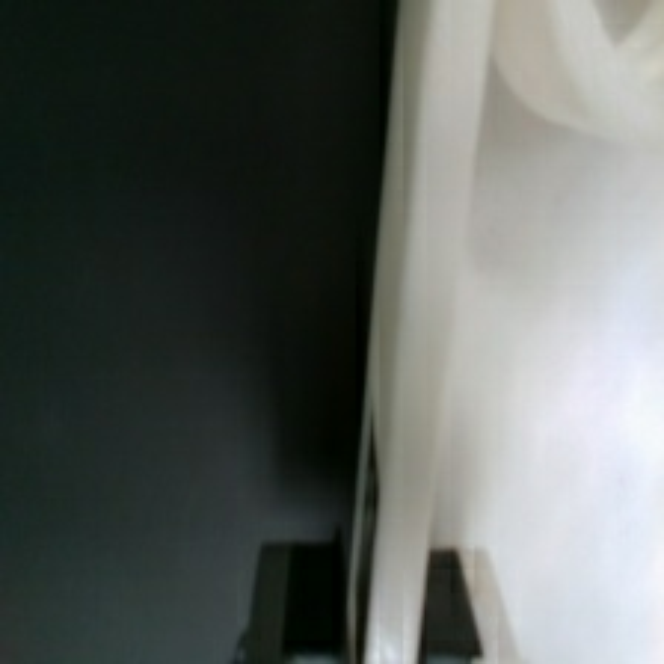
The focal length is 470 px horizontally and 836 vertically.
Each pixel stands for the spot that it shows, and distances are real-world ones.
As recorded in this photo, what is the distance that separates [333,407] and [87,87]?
2.23 inches

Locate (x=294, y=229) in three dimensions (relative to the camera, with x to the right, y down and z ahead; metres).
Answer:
(-0.008, -0.010, 0.089)

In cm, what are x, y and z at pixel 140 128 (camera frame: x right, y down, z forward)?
(-3.6, -2.1, 8.7)

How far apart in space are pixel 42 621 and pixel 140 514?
0.03 m

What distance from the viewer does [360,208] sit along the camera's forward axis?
8.9 cm

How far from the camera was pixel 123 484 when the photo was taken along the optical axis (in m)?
0.10

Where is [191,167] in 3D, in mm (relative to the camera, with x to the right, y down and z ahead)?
(-27, -17, 87)

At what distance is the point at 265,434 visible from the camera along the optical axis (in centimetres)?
9.5

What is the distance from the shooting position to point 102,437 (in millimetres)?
97

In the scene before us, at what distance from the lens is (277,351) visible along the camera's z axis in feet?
0.30

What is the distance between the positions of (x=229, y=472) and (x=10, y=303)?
46 millimetres

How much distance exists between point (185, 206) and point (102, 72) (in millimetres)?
19

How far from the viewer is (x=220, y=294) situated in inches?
3.56

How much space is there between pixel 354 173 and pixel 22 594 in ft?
0.29

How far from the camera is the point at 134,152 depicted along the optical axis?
3.44 inches

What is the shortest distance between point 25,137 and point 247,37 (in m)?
0.04

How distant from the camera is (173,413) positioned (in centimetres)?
9.5

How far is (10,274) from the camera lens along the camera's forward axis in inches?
3.56
